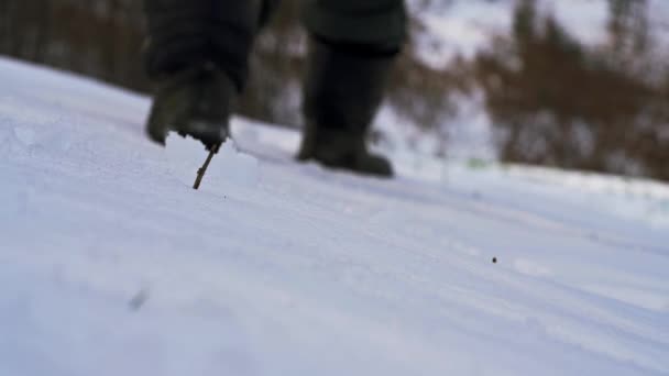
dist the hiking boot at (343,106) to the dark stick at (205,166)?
118 centimetres
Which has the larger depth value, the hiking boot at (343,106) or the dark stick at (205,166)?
the hiking boot
